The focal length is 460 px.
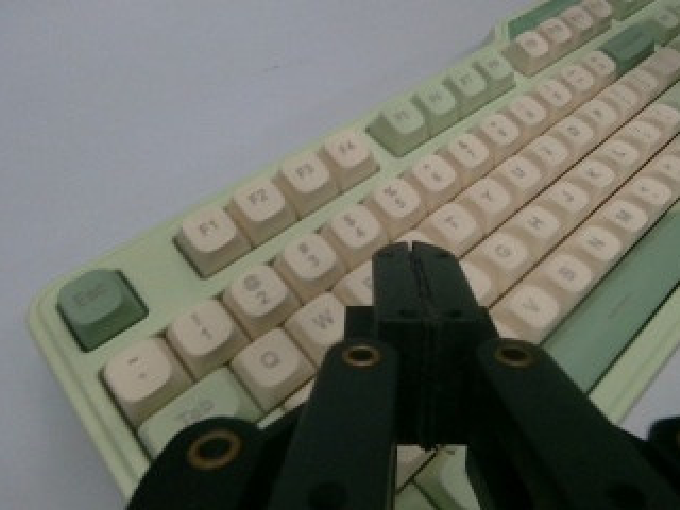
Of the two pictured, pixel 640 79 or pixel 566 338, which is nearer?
pixel 566 338

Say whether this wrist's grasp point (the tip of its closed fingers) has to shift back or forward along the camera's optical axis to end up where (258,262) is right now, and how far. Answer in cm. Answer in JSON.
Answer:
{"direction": "forward", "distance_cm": 3.7}

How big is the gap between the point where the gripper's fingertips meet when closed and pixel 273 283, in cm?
4.3

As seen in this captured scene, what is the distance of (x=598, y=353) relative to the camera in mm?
133

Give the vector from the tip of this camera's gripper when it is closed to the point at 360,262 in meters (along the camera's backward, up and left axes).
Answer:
(-0.037, 0.005, 0.008)

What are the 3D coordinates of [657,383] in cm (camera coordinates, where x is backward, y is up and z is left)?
(-15.5, -4.5, -11.1)

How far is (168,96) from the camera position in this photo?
0.800 ft

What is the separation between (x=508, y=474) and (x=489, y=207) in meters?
0.114

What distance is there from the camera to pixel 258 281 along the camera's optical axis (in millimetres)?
138

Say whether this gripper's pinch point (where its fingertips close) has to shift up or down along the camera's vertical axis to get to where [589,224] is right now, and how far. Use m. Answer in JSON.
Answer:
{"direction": "up", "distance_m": 0.019}

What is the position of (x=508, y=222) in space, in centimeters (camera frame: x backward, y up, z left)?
(-16.1, 1.2, -6.0)

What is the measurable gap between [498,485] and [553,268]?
102mm

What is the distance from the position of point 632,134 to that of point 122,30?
0.923ft

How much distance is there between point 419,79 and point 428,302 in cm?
20.8

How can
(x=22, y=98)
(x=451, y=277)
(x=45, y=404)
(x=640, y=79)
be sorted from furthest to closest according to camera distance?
(x=22, y=98) > (x=640, y=79) > (x=45, y=404) > (x=451, y=277)

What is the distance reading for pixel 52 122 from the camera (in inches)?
9.14

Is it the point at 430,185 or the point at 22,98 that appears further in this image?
the point at 22,98

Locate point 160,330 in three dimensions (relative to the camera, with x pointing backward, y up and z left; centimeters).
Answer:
(-13.7, -2.2, 5.2)

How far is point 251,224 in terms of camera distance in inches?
5.88

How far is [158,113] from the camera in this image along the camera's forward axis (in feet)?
0.775

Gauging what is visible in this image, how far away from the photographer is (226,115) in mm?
235

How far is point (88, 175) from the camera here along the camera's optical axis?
211 millimetres

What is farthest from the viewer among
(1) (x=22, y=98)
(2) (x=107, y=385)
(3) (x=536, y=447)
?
(1) (x=22, y=98)

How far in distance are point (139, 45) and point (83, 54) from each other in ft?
0.098

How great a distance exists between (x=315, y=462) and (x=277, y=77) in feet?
0.784

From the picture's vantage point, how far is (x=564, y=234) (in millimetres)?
162

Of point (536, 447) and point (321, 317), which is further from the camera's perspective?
point (321, 317)
